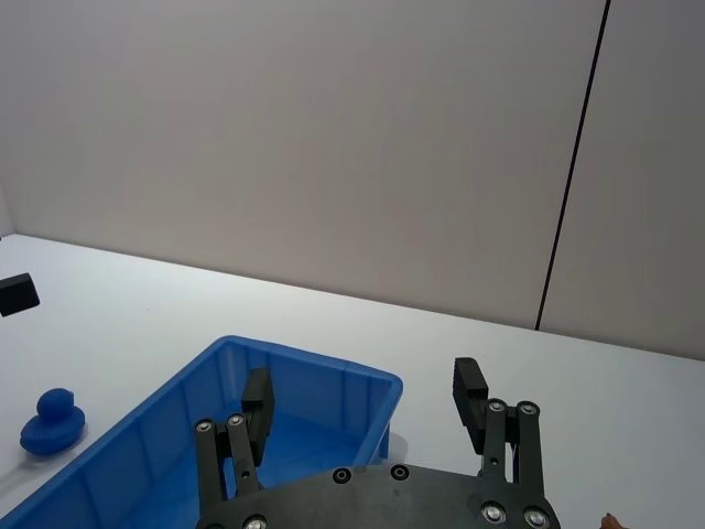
The camera sees the surface at (182, 68) at a depth of 60.0 cm.
Measured point to point, the box at pixel (166, 431) and the surface at (182, 68) are 48.9 cm apart.
The duck at pixel (51, 421) lies at a distance from the surface at (458, 353) of about 41.3 cm.
The depth of the box at pixel (166, 431) is 34.2 cm.
The camera sees the duck at pixel (51, 421) at a depth of 36.8 cm.
In camera coordinates, the surface at (530, 505) has a depth of 9.5 cm.
In this image, the depth of the surface at (226, 235) is roughly 68.1 cm.
The real-world distance between the surface at (331, 109) and the surface at (282, 279) is approximately 26.5 cm.
